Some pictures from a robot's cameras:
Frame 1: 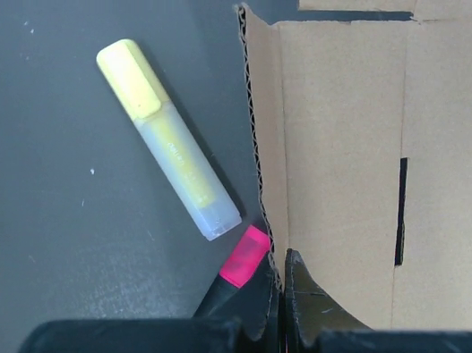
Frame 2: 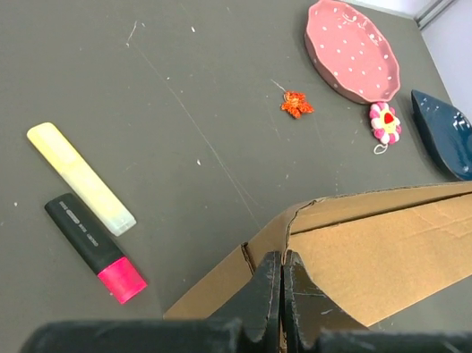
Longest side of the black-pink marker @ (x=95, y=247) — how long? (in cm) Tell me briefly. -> About 10.5 cm.
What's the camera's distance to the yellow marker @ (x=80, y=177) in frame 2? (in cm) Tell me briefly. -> Maybe 30.3 cm.
